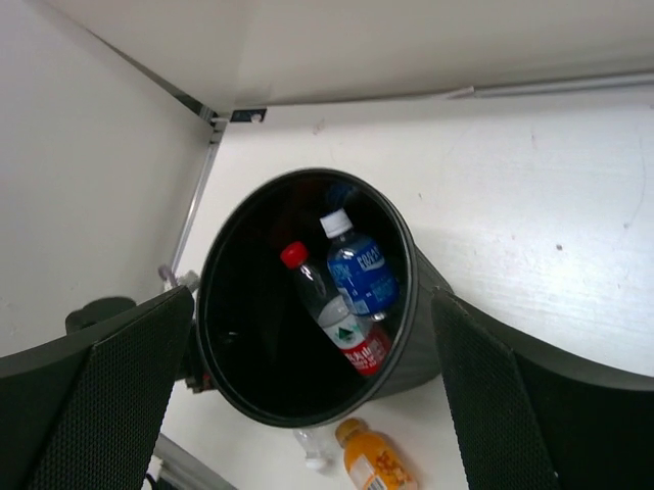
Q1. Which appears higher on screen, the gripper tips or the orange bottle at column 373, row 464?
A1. The gripper tips are higher in the 2D image.

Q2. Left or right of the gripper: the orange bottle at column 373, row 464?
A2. Right!

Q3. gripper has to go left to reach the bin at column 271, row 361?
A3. Yes.

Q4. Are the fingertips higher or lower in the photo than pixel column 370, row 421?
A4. The fingertips are higher in the photo.

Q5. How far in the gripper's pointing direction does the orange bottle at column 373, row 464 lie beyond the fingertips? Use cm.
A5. Close to 2.2 centimetres.

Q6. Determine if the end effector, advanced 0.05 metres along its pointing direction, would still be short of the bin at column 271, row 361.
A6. Yes.

